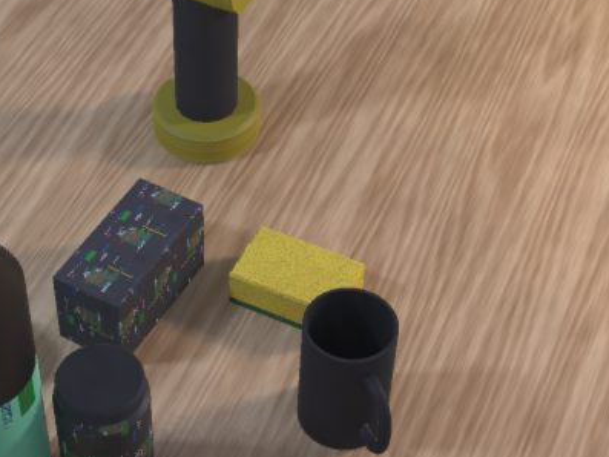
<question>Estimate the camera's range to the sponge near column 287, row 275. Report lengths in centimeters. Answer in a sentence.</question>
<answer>The sponge near column 287, row 275 sits about 120.0 cm away.</answer>
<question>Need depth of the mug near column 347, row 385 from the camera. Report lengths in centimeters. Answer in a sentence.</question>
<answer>It's roughly 106.9 cm from the lens.</answer>
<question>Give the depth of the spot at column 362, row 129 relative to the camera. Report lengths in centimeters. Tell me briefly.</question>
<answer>Depth: 137.2 cm.</answer>
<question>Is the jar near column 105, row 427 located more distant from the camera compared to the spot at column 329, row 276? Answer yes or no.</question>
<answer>No</answer>
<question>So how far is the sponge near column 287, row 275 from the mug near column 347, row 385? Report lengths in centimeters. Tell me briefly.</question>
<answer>Looks like 15.7 cm.</answer>
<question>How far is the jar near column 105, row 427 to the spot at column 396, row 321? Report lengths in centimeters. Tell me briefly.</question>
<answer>roughly 22.7 cm</answer>
